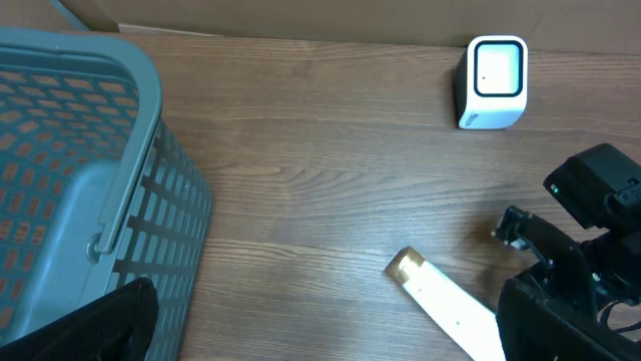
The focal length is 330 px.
Please estimate the fingertips' distance from the grey plastic basket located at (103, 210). A rough figure will do. Reply in plain English. -> Something like 21 centimeters.
